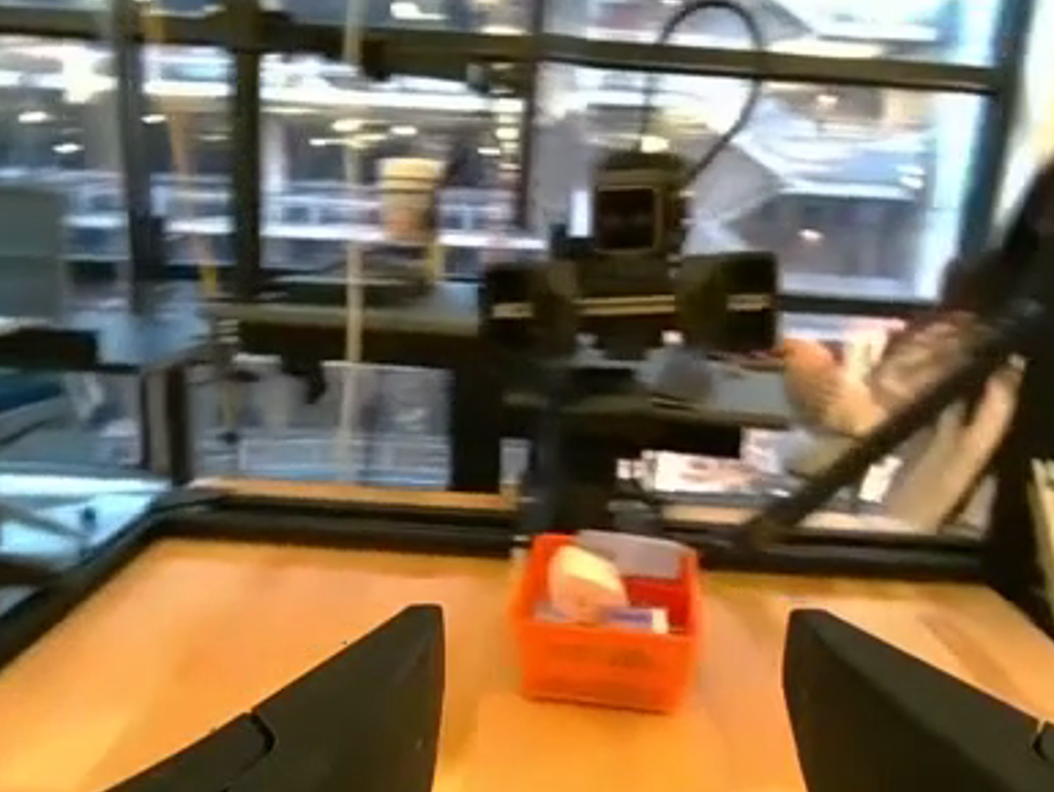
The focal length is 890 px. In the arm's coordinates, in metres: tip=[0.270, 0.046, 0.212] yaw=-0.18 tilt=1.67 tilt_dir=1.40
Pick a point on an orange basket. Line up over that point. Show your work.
Orange basket: at (602, 654)
Spot straight below the gripper: below the image
Offset right in the image ≈ 0.044 m
Offset up in the image ≈ 0.373 m
Image right, in the arm's axes = (cos(yaw), sin(yaw)) = (cos(-0.18), sin(-0.18)) = (0.984, -0.179)
Image up, in the arm's axes = (-sin(yaw), cos(yaw)) = (0.179, 0.984)
Move = offset right × image right + offset up × image up = 0.044 × (0.984, -0.179) + 0.373 × (0.179, 0.984) = (0.110, 0.359) m
Goal = tip + move = (0.270, 0.046) + (0.110, 0.359) = (0.380, 0.405) m
Distance to move = √(0.110² + 0.359²) = 0.375 m
Lined up to begin with (within 0.02 m)? 0.375 ≥ 0.02, so no
